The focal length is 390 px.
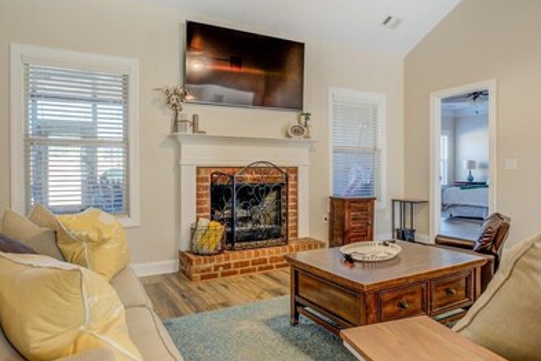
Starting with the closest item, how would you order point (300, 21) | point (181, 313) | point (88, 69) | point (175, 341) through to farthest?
1. point (175, 341)
2. point (181, 313)
3. point (88, 69)
4. point (300, 21)

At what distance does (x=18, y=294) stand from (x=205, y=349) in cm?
156

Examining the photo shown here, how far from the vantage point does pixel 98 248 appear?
2.01 meters

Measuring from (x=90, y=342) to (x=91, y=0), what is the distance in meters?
3.80

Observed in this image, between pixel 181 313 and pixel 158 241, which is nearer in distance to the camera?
pixel 181 313

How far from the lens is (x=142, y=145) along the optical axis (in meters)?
4.15

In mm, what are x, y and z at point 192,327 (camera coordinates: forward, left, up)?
(2719, 548, -1033)

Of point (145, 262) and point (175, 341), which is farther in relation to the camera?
point (145, 262)

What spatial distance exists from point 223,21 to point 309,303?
3.37 m

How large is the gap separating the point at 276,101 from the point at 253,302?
100 inches

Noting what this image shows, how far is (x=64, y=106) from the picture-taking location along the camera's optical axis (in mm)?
3905

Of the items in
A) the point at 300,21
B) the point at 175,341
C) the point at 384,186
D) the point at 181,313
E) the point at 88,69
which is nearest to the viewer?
the point at 175,341

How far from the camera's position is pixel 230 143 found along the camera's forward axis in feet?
14.6

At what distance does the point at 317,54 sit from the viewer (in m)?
5.17

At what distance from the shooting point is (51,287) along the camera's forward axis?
1.03 m

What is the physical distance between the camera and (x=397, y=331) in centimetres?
105

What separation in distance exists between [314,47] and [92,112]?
281 cm

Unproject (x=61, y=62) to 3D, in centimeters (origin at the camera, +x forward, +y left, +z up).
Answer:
(384, 198, 111)

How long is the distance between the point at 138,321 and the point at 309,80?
13.5ft

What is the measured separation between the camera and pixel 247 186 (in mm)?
4601

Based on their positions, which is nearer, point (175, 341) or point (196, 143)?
point (175, 341)

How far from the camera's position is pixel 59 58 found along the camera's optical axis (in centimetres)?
382

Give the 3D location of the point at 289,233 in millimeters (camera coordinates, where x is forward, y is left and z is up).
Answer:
(4824, -245, -667)
